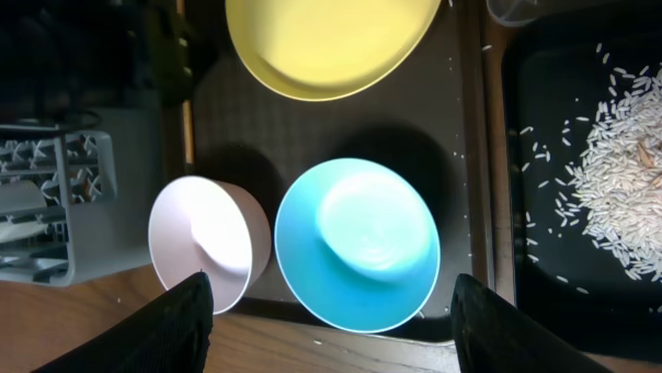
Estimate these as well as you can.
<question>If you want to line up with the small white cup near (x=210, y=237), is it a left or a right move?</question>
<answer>left</answer>
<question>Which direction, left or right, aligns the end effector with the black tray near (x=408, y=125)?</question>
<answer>right</answer>
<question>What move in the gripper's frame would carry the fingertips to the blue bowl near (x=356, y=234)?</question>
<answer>right by 2.2 centimeters, down by 8.9 centimeters, forward by 16.5 centimeters</answer>
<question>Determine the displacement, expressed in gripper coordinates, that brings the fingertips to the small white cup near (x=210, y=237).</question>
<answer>left by 11.7 centimeters, down by 13.1 centimeters, forward by 22.0 centimeters</answer>
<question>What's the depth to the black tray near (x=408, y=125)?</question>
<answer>~26.6 centimeters</answer>
